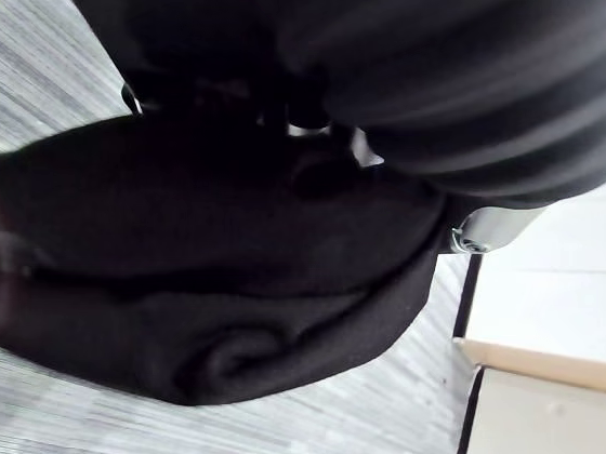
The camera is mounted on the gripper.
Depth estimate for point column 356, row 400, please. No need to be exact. 40 inches
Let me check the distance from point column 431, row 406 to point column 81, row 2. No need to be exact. 65 inches
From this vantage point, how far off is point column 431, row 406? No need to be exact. 54 inches
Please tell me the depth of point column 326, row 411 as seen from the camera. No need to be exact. 36 inches
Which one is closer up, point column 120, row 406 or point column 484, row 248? point column 484, row 248
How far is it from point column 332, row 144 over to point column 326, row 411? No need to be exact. 39 inches
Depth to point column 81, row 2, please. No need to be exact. 4 inches
